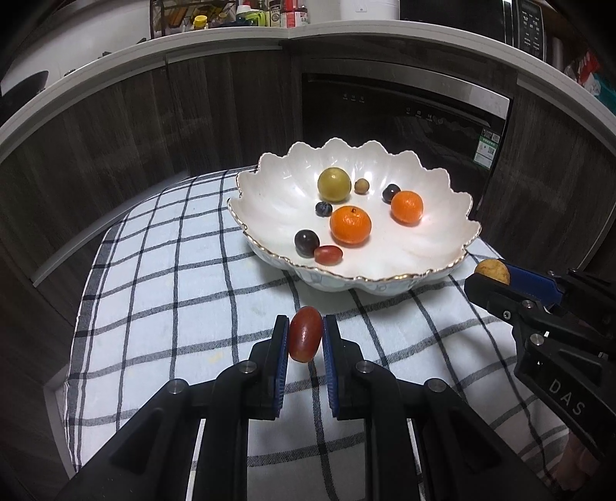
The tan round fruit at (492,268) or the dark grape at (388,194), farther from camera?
dark grape
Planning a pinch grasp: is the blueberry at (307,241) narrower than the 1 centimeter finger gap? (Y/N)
N
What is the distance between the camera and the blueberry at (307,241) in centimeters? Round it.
25
